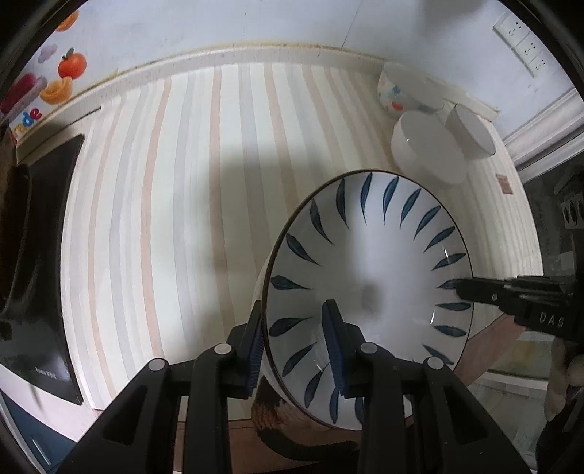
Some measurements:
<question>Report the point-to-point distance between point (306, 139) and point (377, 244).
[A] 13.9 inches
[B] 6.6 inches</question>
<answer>[B] 6.6 inches</answer>
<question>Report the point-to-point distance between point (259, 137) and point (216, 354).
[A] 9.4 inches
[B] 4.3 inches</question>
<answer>[A] 9.4 inches</answer>
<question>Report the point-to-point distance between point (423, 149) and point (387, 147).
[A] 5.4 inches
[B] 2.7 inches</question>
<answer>[B] 2.7 inches</answer>
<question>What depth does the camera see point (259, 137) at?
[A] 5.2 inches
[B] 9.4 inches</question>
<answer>[B] 9.4 inches</answer>
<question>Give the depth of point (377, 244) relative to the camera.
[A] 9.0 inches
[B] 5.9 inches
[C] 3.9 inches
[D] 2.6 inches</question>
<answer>[B] 5.9 inches</answer>
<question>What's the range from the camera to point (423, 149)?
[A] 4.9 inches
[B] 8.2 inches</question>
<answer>[B] 8.2 inches</answer>
